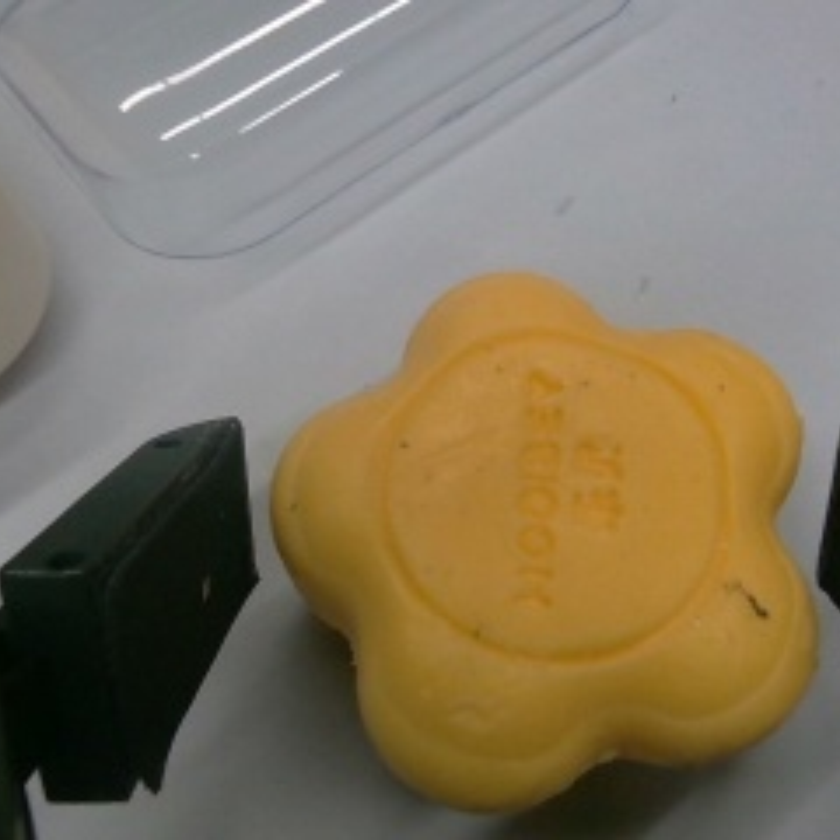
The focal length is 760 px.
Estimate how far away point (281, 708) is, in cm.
10.4
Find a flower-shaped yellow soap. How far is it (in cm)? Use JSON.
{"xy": [526, 498], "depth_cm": 8.0}
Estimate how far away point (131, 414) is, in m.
0.125
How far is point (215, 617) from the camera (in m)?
0.081
